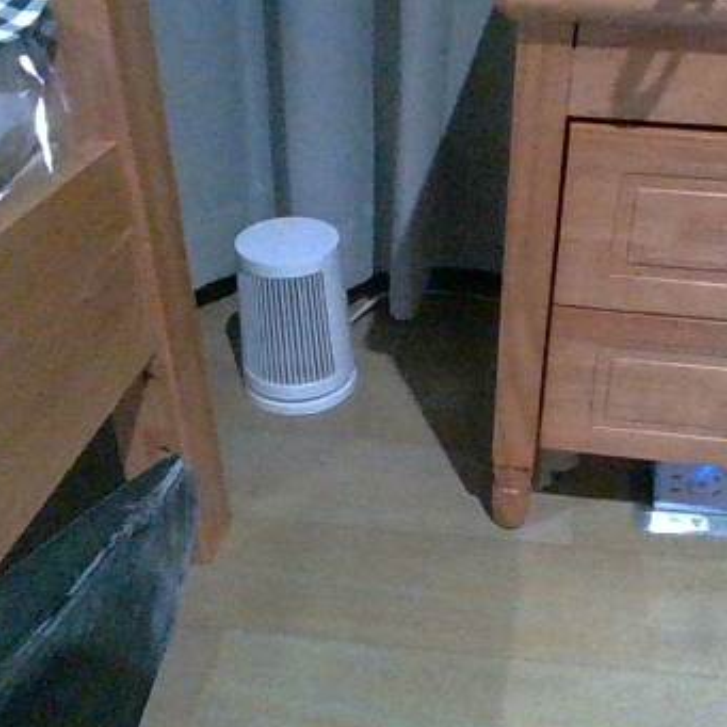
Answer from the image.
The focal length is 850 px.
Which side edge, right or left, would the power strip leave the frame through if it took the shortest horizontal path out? right
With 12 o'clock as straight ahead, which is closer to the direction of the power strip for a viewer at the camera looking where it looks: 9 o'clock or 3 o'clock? 3 o'clock
